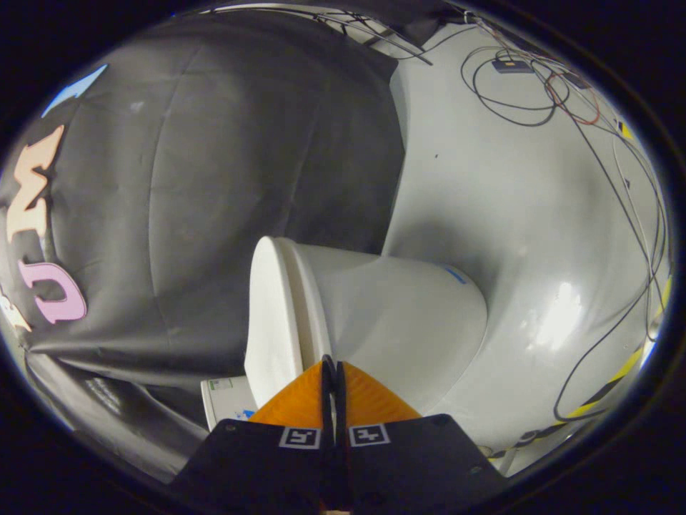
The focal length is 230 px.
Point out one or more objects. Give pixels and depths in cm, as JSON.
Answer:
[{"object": "glossy pale floor", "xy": [517, 214], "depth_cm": 22.5}]

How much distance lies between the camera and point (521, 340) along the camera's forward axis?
200 millimetres

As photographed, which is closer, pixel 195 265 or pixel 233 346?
pixel 195 265

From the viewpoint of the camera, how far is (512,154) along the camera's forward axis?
0.693 ft

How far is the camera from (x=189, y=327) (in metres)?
0.449

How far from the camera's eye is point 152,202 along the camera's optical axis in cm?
31.7

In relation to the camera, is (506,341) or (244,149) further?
(244,149)

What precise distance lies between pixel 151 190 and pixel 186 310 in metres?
0.317

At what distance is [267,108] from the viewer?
1.097 feet

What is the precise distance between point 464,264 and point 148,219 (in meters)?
0.575

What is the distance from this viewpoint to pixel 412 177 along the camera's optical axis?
0.416 meters

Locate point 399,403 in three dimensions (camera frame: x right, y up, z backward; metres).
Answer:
(0.027, -0.077, -0.083)

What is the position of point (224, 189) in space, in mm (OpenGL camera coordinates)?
(-226, 152, -383)

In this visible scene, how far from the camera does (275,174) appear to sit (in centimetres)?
41.0

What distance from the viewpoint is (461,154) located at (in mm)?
299

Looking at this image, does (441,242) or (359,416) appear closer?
(359,416)

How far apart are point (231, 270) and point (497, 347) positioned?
1.655 ft

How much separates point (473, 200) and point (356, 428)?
0.343 metres
